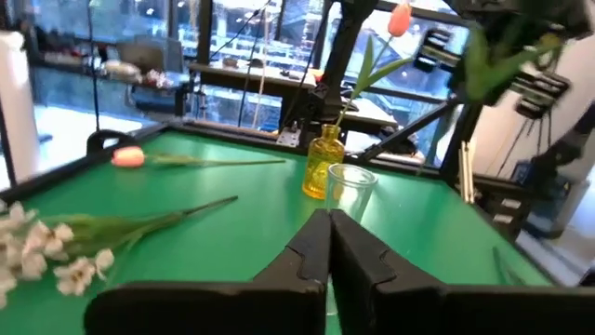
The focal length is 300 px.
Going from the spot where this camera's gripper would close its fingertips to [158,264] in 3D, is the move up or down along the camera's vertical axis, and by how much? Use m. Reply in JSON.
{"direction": "down", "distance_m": 0.088}

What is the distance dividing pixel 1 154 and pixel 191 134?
7.327 ft

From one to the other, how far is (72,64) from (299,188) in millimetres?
2445

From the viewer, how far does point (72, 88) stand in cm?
294.4

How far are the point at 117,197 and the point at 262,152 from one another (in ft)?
1.213

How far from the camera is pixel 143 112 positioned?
2.895 metres

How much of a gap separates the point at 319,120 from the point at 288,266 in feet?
2.203

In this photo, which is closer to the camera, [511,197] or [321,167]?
[321,167]

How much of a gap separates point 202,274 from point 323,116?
46.7 centimetres

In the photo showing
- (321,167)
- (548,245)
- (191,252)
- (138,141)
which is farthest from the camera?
(548,245)

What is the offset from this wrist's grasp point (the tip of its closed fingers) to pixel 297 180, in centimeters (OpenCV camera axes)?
(-1.7, 0.3, 51.9)

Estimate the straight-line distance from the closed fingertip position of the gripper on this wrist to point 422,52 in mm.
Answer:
371

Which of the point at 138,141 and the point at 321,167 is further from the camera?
the point at 138,141

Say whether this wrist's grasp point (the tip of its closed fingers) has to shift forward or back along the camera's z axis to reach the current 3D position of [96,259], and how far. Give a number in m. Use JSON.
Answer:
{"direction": "forward", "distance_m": 0.184}

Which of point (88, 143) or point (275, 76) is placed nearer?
point (88, 143)

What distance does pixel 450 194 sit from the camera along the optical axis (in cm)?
71.1

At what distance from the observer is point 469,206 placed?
663mm

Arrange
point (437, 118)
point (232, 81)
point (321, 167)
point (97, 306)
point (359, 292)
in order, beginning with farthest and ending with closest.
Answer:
point (232, 81) → point (437, 118) → point (321, 167) → point (359, 292) → point (97, 306)

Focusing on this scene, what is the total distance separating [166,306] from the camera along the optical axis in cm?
3.6

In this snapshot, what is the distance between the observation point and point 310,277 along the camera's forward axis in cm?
6.0

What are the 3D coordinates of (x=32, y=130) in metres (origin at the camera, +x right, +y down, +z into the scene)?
(-1.682, -0.247, 1.870)

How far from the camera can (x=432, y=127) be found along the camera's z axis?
0.772 meters

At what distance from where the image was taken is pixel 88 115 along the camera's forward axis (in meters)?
3.115

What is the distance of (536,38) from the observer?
34.0 centimetres

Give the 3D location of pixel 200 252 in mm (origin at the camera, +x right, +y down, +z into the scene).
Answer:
(-123, 102, 371)

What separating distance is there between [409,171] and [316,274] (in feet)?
2.585

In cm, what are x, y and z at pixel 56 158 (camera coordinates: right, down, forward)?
(-188.6, -8.9, 230.4)
